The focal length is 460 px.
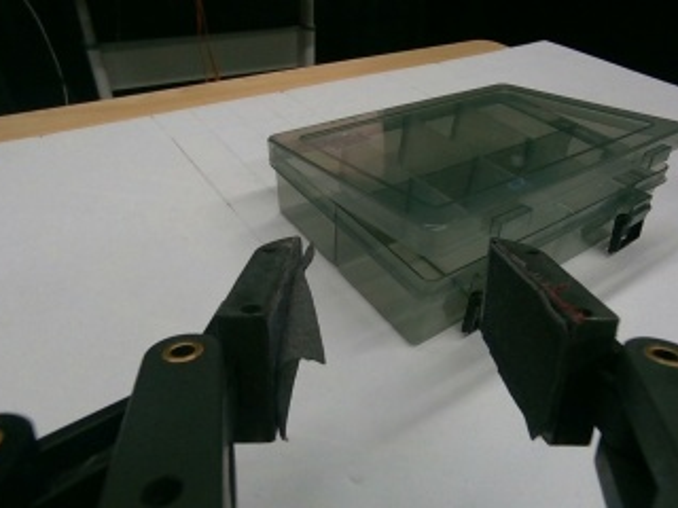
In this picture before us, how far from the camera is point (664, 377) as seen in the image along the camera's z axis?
64 millimetres

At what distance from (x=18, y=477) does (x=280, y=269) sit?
0.051 meters

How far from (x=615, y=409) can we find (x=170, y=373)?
68 mm

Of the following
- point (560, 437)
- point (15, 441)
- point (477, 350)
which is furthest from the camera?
point (477, 350)

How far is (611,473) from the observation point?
0.227 feet

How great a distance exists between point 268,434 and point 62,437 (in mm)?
32

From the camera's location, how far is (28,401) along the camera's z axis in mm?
270

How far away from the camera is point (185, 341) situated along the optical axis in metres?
0.073

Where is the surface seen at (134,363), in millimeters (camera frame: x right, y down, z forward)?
(-131, 70, 296)

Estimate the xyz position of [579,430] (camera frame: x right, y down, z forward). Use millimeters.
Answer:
(42, 31, 78)

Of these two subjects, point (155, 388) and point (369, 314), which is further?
point (369, 314)

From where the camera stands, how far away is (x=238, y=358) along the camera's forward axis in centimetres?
7.7

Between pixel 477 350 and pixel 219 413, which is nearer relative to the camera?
pixel 219 413

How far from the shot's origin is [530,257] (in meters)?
0.096

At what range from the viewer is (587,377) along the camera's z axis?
75 millimetres

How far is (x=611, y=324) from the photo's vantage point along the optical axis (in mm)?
73

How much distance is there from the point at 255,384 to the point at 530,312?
0.169 ft

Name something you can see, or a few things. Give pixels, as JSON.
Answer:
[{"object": "box", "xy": [473, 168]}]
